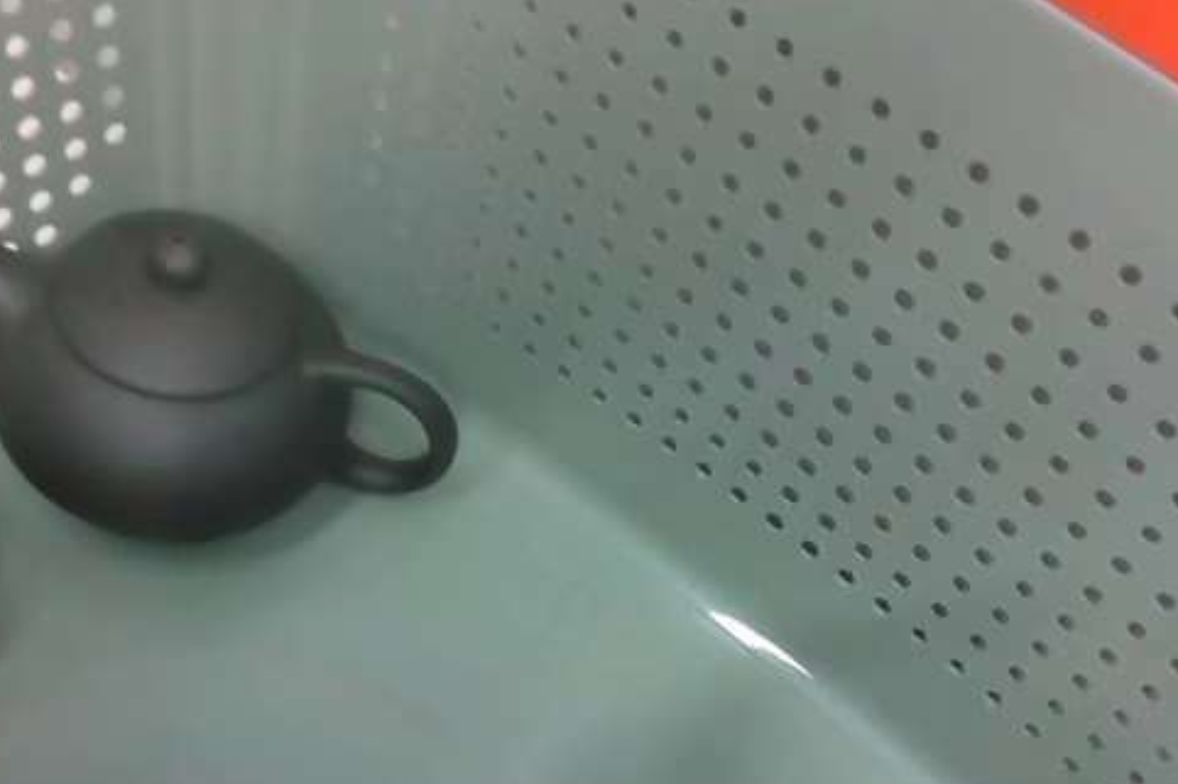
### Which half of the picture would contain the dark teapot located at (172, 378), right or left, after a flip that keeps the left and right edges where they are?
left

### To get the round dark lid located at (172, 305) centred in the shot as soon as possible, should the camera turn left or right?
left

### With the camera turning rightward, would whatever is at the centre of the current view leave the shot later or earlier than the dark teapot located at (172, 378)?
later

